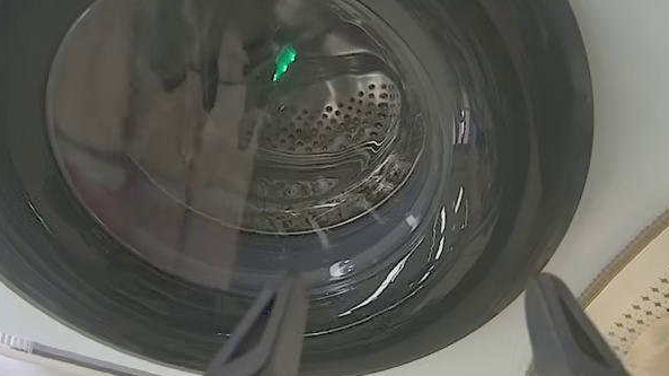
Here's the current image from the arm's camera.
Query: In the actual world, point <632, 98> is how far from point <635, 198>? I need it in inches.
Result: About 3.8 inches.
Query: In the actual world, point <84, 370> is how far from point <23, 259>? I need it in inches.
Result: About 66.6 inches.
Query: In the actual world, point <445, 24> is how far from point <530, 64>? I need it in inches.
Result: About 2.4 inches.
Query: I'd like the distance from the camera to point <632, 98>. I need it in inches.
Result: The depth is 16.2 inches.
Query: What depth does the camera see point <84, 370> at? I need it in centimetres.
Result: 194.1 centimetres.
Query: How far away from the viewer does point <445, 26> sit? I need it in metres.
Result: Estimated at 0.358 metres.
